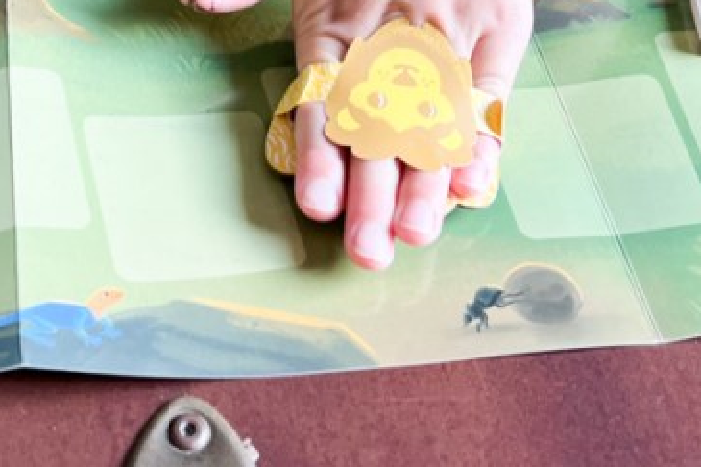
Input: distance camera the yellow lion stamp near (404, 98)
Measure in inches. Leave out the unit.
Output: 23.1
